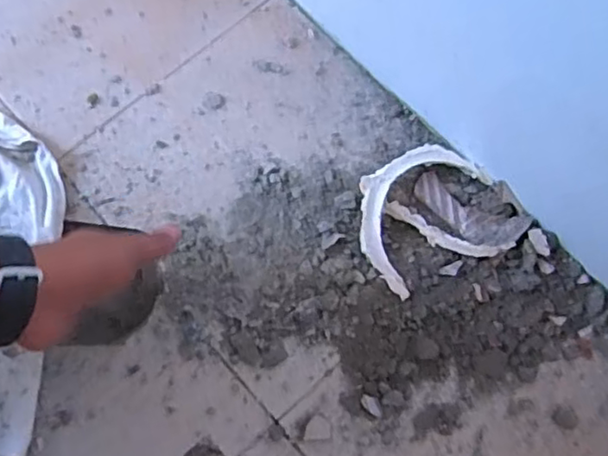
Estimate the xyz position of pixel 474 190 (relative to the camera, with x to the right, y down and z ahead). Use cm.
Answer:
(15.6, -3.4, 58.7)

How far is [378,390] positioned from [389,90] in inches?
10.98

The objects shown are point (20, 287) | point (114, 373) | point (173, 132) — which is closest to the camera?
point (20, 287)

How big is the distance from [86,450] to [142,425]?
0.048m

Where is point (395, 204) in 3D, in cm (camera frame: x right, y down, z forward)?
(8.2, -2.1, 57.8)

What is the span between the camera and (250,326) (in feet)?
1.776

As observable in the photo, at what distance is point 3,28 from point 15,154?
5.37 inches

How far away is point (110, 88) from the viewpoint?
0.598 metres

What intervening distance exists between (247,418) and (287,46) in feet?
1.132

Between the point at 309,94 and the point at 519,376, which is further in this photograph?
the point at 309,94

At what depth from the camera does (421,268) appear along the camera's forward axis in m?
0.551

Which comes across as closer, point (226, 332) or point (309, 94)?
point (226, 332)

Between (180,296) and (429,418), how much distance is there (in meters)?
0.234

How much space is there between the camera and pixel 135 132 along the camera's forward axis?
58.3 centimetres

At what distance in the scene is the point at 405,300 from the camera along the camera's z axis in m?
0.545

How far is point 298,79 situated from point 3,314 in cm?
34.9

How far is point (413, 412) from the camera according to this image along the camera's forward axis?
53.8cm

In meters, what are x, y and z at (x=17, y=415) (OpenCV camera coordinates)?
(-0.228, 0.150, 0.511)

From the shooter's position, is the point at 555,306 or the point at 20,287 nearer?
the point at 20,287

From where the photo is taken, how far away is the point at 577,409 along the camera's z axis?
549mm

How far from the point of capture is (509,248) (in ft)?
1.818

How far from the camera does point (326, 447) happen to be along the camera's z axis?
20.50 inches

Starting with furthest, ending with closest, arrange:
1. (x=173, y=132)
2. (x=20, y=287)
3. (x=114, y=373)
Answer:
(x=173, y=132) > (x=114, y=373) > (x=20, y=287)
